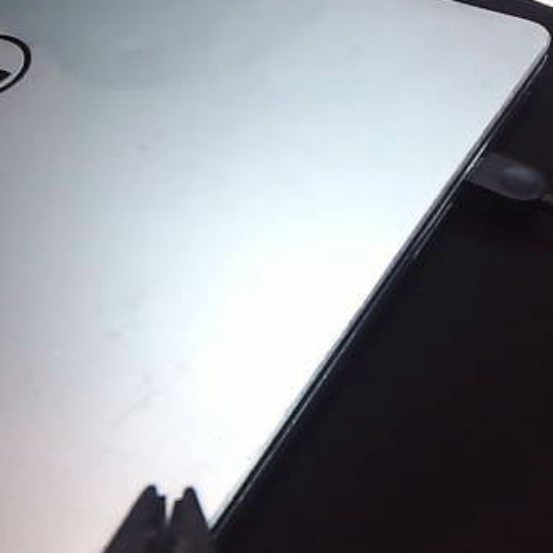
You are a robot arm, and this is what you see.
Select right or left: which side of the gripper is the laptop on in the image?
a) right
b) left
b
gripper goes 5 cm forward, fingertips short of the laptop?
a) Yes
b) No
a
